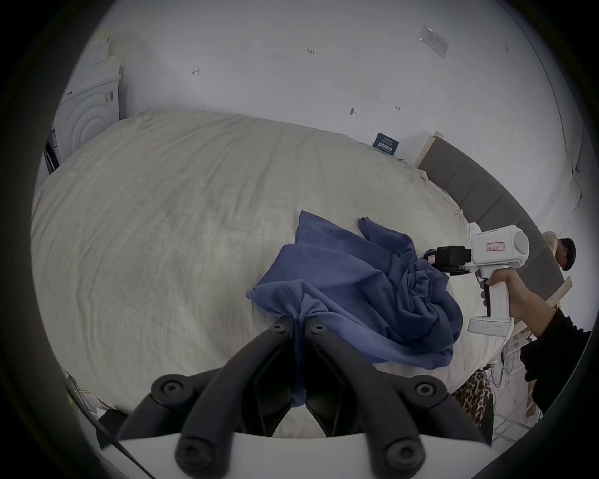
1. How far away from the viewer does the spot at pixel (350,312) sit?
Somewhere near 219 millimetres.
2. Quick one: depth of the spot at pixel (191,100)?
Roughly 723 millimetres.
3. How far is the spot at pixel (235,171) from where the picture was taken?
It's about 364 millimetres away.
